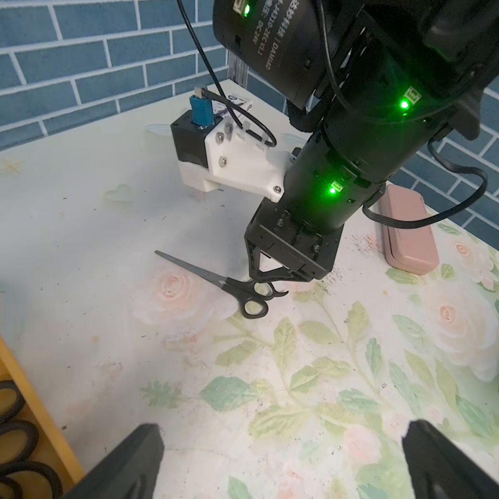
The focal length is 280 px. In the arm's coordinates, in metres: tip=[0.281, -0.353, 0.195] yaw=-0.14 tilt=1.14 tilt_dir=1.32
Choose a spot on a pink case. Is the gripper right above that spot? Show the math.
Pink case: at (411, 252)
Going straight down, the gripper lands at: (231, 467)
Gap right in the image ~ 0.220 m
Gap up in the image ~ 0.233 m
Image right, in the arm's axes = (cos(yaw), sin(yaw)) = (cos(-0.14), sin(-0.14)) = (0.990, -0.140)
Image up, in the arm's axes = (-sin(yaw), cos(yaw)) = (0.140, 0.990)
Move = gap right * image right + gap up * image up = 0.220 * (0.990, -0.140) + 0.233 * (0.140, 0.990) = (0.250, 0.200) m
Goal = tip + move = (0.281, -0.353) + (0.250, 0.200) = (0.531, -0.153) m
Distance to move = sqrt(0.250**2 + 0.200**2) = 0.320 m
Lined up (within 0.02 m)? 0.320 >= 0.02, so no
